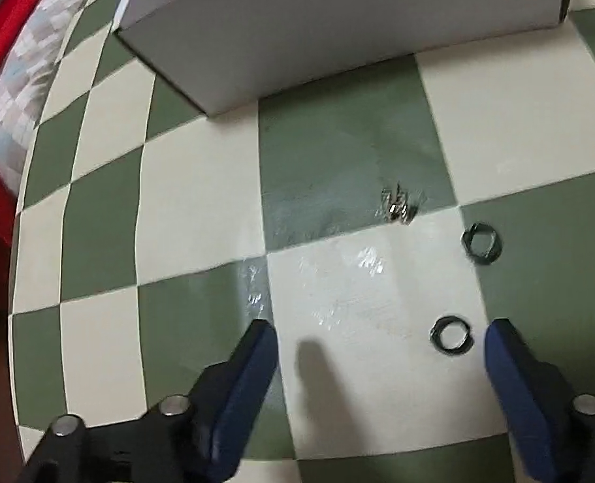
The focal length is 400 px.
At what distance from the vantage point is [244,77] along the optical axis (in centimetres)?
16.4

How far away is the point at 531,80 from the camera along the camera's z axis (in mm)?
127

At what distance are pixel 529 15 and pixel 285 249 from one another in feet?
0.46

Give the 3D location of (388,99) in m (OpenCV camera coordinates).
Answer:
(0.036, -0.057, 0.151)

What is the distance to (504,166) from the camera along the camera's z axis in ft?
0.41

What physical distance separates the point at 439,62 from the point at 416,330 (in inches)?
4.25

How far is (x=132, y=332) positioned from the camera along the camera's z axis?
0.586 feet

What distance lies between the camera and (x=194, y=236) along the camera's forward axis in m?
0.17

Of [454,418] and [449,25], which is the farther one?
[449,25]

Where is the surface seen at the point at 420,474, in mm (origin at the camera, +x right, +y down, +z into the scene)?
(37, 79, 113)

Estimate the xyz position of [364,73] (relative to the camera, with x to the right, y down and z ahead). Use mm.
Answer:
(27, -72, 160)

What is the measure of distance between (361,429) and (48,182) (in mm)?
263

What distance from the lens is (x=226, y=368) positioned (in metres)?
0.10

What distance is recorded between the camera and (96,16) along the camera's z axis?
309 millimetres

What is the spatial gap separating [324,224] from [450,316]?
5.7 cm

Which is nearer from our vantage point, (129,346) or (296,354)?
(296,354)

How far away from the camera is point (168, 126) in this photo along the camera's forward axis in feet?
0.67

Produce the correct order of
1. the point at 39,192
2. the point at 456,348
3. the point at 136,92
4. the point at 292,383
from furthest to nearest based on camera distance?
the point at 39,192, the point at 136,92, the point at 292,383, the point at 456,348

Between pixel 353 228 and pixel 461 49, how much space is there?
0.09m

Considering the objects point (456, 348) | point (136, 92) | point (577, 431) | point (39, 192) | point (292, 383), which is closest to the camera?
point (577, 431)

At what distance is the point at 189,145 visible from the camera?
0.629ft

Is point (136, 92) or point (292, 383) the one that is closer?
point (292, 383)

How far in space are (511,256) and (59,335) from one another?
0.24 m
